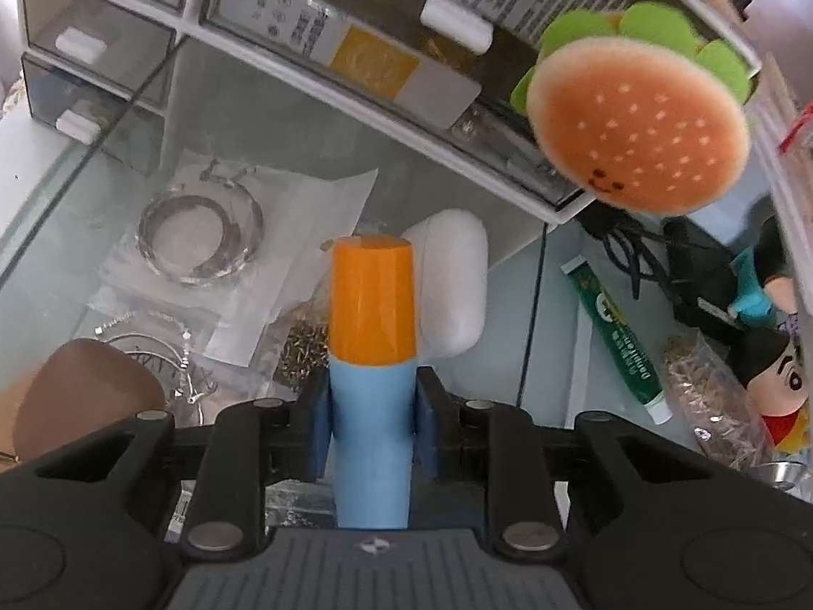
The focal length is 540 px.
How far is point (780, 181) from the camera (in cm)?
16.0
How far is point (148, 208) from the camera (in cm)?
22.4
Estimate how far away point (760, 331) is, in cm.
32.0
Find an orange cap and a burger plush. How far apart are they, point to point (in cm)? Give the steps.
Orange cap: pixel (372, 270), depth ≈ 12.1 cm
Burger plush: pixel (633, 104), depth ≈ 10.7 cm
Offset in the image plane ≈ 6.9 cm
Depth offset = 12.1 − 10.7 = 1.4 cm
Straight-line distance = √(offset in the image plane² + depth offset²) = √(6.9² + 1.4²) = 7.0 cm
